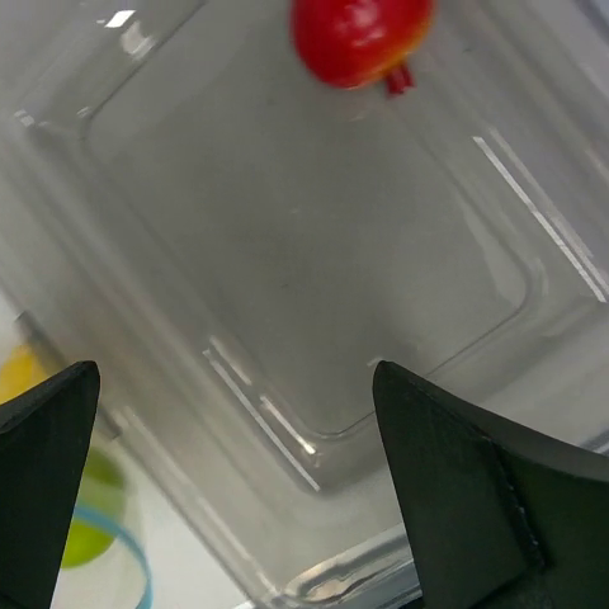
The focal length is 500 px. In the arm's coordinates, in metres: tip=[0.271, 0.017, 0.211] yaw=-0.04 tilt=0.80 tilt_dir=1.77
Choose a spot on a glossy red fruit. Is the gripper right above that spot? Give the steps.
Glossy red fruit: at (354, 43)
Where the gripper would land: (305, 309)
Gap right in the image ≈ 0.031 m
Gap up in the image ≈ 0.145 m
Image right, in the arm's axes = (cos(yaw), sin(yaw)) = (cos(-0.04), sin(-0.04)) = (0.999, -0.040)
Image up, in the arm's axes = (-sin(yaw), cos(yaw)) = (0.040, 0.999)
Move = gap right · image right + gap up · image up = 0.031 · (0.999, -0.040) + 0.145 · (0.040, 0.999) = (0.037, 0.144) m
New position = tip + move = (0.271, 0.017) + (0.037, 0.144) = (0.308, 0.161) m
Length of the move = √(0.037² + 0.144²) = 0.149 m
Lined up (within 0.02 m)? 0.149 ≥ 0.02, so no
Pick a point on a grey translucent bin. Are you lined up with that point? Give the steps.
Grey translucent bin: at (222, 227)
Where the gripper would land: (305, 309)
Gap right in the image ≈ -0.057 m
Gap up in the image ≈ 0.056 m
Image right, in the arm's axes = (cos(yaw), sin(yaw)) = (cos(-0.04), sin(-0.04)) = (0.999, -0.040)
Image up, in the arm's axes = (-sin(yaw), cos(yaw)) = (0.040, 0.999)
Move = gap right · image right + gap up · image up = -0.057 · (0.999, -0.040) + 0.056 · (0.040, 0.999) = (-0.055, 0.058) m
New position = tip + move = (0.271, 0.017) + (-0.055, 0.058) = (0.216, 0.075) m
Length of the move = √((-0.055)² + 0.058²) = 0.080 m
Lined up (within 0.02 m)? 0.080 ≥ 0.02, so no
